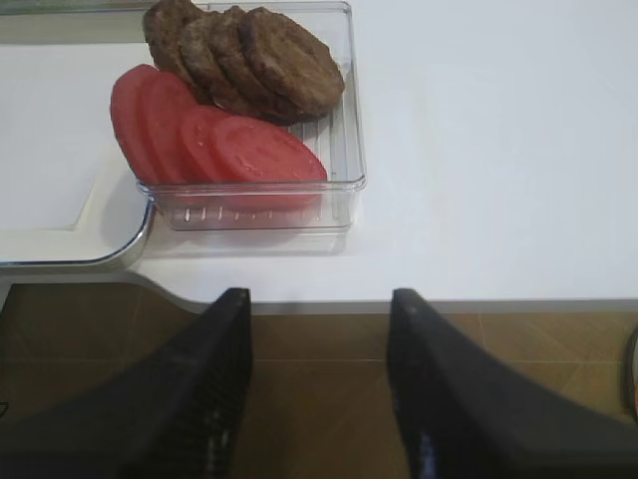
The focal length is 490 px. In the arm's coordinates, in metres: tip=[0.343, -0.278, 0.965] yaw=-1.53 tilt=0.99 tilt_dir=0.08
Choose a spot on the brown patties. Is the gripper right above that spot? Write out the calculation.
Brown patties: at (250, 56)
Going straight down, the gripper lands at: (337, 446)
Offset right in the image ≈ -0.052 m
Offset up in the image ≈ 0.230 m
Image right, in the arm's axes = (cos(yaw), sin(yaw)) = (cos(-1.53), sin(-1.53)) = (0.041, -0.999)
Image up, in the arm's axes = (-sin(yaw), cos(yaw)) = (0.999, 0.041)
Move = offset right × image right + offset up × image up = -0.052 × (0.041, -0.999) + 0.230 × (0.999, 0.041) = (0.228, 0.061) m
Goal = tip + move = (0.343, -0.278) + (0.228, 0.061) = (0.571, -0.217) m
Distance to move = √(0.228² + 0.061²) = 0.236 m
Lined up (within 0.02 m)? 0.236 ≥ 0.02, so no
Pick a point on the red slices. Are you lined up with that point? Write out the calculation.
Red slices: at (215, 136)
Going straight down, the gripper lands at: (337, 446)
Offset right in the image ≈ -0.069 m
Offset up in the image ≈ 0.167 m
Image right, in the arm's axes = (cos(yaw), sin(yaw)) = (cos(-1.53), sin(-1.53)) = (0.041, -0.999)
Image up, in the arm's axes = (-sin(yaw), cos(yaw)) = (0.999, 0.041)
Move = offset right × image right + offset up × image up = -0.069 × (0.041, -0.999) + 0.167 × (0.999, 0.041) = (0.164, 0.076) m
Goal = tip + move = (0.343, -0.278) + (0.164, 0.076) = (0.507, -0.202) m
Distance to move = √(0.164² + 0.076²) = 0.181 m
Lined up (within 0.02 m)? 0.181 ≥ 0.02, so no
